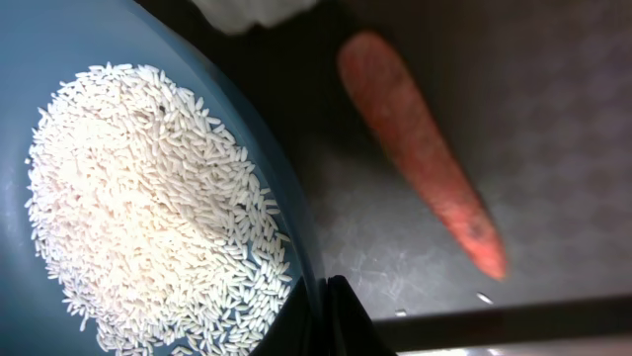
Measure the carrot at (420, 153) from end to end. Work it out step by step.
True span ≈ 13.2 cm
Opposite edges: (351, 38), (495, 278)
Apparent span = √((495 - 351)² + (278 - 38)²) = 280 px
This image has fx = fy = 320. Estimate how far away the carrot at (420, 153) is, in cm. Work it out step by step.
Depth = focal length · true span / apparent span = 320 · 13.2 / 280 = 15.1 cm
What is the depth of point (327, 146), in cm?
17.4
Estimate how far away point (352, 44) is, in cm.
14.2
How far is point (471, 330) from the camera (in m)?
0.165
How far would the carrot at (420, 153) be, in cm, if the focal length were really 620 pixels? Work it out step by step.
Depth = focal length · true span / apparent span = 620 · 13.2 / 280 = 29.2 cm
